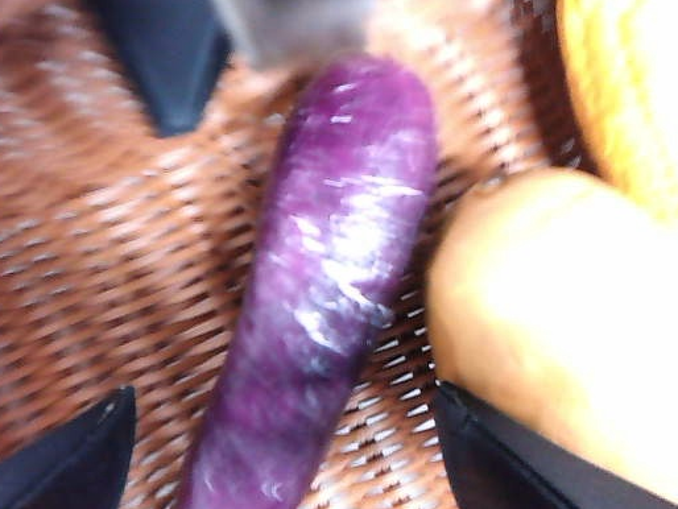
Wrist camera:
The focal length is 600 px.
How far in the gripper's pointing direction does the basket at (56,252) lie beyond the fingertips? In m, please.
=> about 0.045 meters
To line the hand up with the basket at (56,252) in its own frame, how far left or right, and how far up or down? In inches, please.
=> left by 2.5 inches; up by 0.8 inches
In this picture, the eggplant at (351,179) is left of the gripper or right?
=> right
